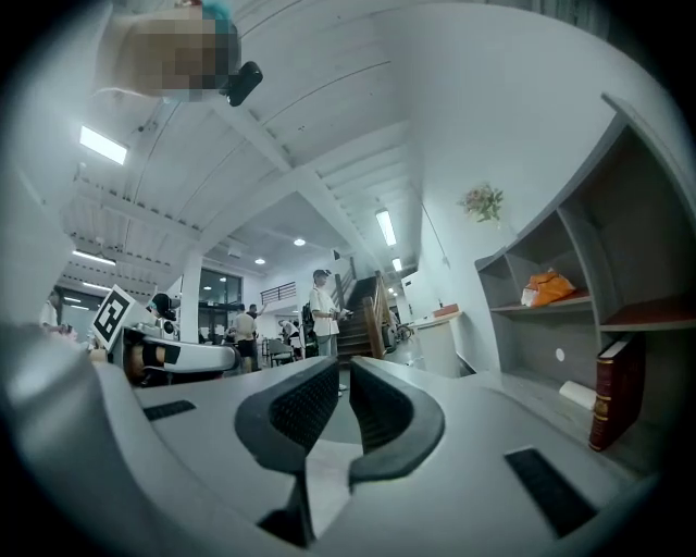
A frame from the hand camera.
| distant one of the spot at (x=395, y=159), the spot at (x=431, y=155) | the spot at (x=395, y=159) |
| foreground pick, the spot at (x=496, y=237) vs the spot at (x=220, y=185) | the spot at (x=496, y=237) |
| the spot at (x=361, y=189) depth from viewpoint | 2.22 m |
